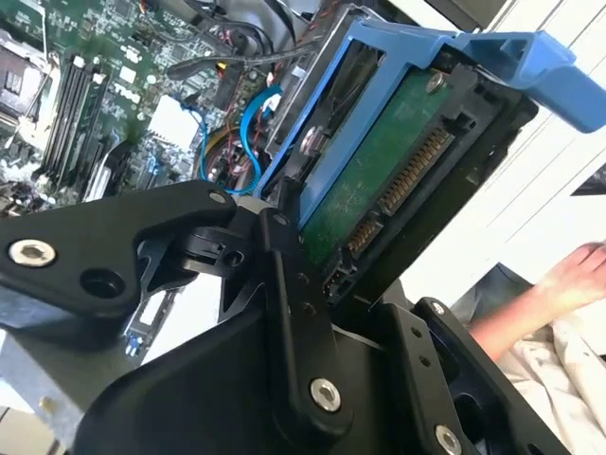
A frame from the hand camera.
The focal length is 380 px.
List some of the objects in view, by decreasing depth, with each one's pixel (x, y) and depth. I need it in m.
1. green computer motherboard: [132, 50], 0.366 m
2. black cable: [261, 47], 0.365 m
3. black cable: [259, 34], 0.360 m
4. black cable: [164, 34], 0.359 m
5. blue cable: [258, 102], 0.297 m

